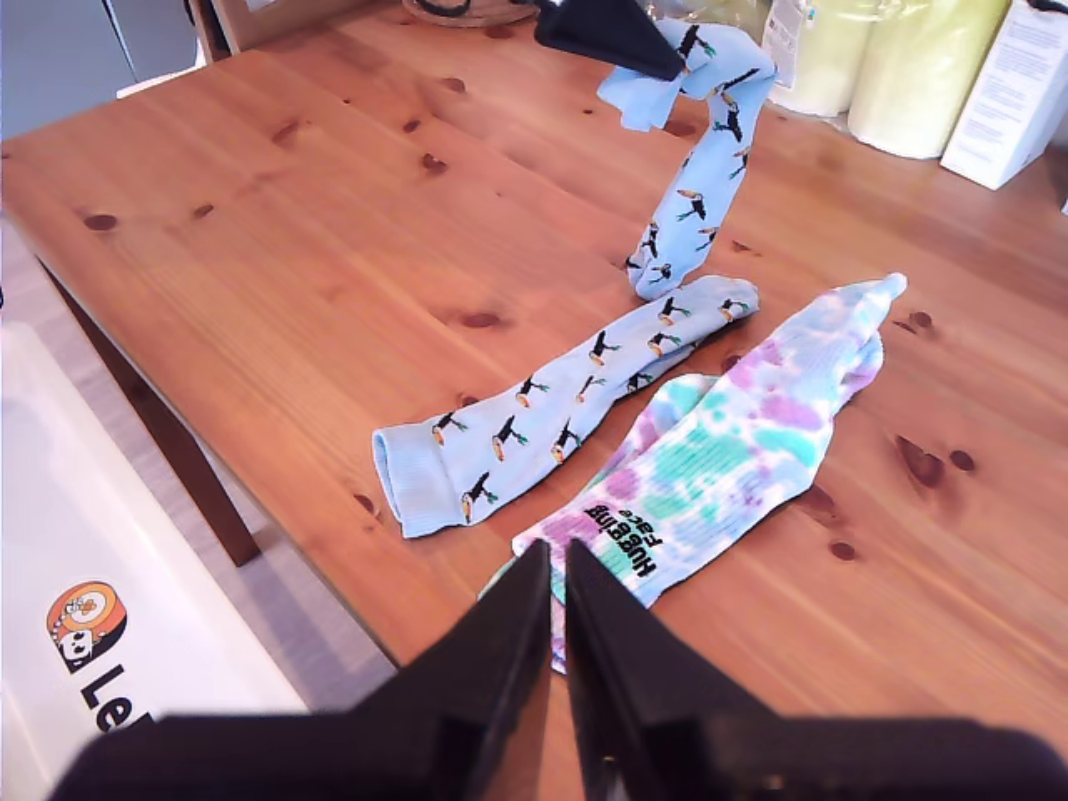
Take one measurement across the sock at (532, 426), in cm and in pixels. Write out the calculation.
Actual size ≈ 23.1 cm
Endpoints: (385, 496), (692, 351)
Size in pixels = √((692 − 385)² + (496 − 351)²) = 340 px
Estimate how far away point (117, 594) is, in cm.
39.6
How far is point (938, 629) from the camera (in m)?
0.398
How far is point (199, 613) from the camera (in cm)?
39.1
